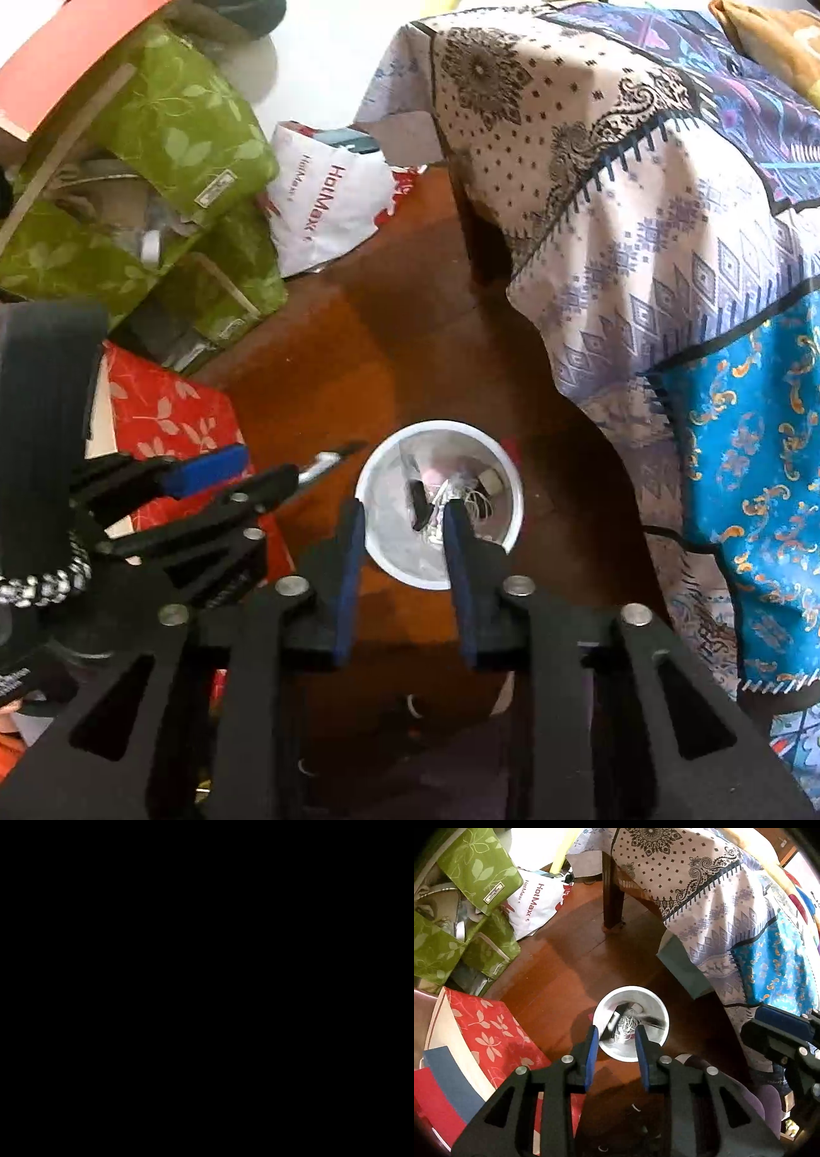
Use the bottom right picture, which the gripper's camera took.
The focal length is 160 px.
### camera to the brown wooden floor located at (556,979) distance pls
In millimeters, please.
578 millimeters.

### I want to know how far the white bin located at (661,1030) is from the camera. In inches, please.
15.2 inches.

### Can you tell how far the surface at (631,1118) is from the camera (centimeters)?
48.1 centimeters.

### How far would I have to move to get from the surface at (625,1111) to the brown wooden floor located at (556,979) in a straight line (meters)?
0.603 meters.

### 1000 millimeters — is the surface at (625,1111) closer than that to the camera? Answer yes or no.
Yes.

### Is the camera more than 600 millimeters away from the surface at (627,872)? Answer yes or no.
No.

